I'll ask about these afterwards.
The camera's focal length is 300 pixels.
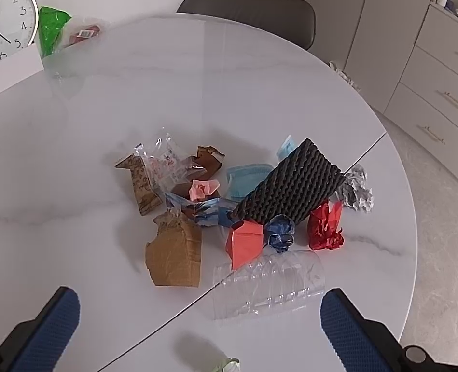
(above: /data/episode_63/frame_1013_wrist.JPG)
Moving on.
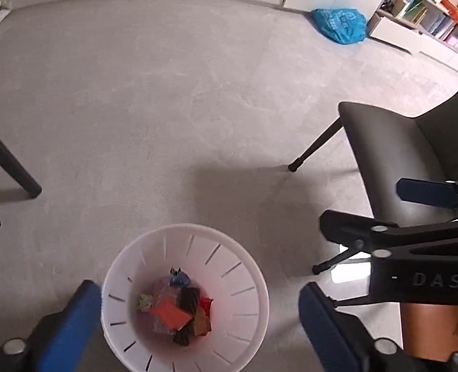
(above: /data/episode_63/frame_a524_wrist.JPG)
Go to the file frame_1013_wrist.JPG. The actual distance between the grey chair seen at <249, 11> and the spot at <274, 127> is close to 0.592m.
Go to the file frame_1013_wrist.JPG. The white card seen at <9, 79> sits 0.559m from the camera.
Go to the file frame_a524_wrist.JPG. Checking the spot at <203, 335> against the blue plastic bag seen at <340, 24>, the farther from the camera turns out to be the blue plastic bag seen at <340, 24>.
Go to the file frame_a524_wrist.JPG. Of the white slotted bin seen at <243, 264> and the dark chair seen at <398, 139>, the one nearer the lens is the white slotted bin.
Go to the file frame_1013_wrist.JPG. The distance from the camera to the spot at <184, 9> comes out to 0.919m.
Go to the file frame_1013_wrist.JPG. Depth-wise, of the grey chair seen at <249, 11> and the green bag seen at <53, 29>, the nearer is the green bag.
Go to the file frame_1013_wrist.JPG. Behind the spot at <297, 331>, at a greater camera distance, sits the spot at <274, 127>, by 0.215m.
